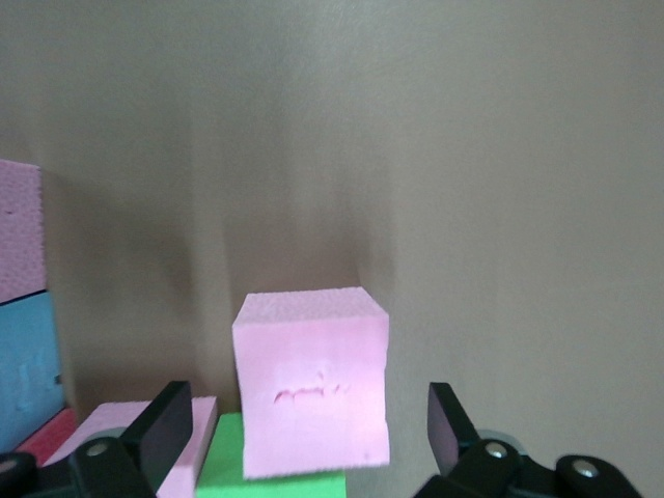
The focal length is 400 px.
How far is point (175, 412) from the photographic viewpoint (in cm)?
13.6

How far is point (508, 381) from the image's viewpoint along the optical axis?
8.96 inches

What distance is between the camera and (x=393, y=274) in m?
0.21

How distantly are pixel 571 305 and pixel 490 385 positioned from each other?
0.07m

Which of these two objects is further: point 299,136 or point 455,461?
point 299,136

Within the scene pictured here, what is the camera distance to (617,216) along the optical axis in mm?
225

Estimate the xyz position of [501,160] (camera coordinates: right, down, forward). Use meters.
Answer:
(0.089, -0.050, 0.214)

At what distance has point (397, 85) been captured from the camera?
204 mm

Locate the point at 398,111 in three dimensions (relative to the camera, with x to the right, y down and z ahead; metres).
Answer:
(0.033, -0.073, 0.205)

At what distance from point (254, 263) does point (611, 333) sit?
0.682ft

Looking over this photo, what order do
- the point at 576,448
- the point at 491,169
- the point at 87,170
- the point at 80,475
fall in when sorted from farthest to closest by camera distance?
1. the point at 576,448
2. the point at 491,169
3. the point at 87,170
4. the point at 80,475

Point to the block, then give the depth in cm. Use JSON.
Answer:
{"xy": [312, 378], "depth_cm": 14.9}

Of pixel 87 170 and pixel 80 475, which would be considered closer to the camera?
pixel 80 475

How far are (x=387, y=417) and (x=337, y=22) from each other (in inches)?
8.20

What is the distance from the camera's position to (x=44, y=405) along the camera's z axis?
18.6 centimetres

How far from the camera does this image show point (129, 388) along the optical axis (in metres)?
0.20

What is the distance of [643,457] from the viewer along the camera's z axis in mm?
243

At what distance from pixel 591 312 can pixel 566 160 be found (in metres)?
0.09
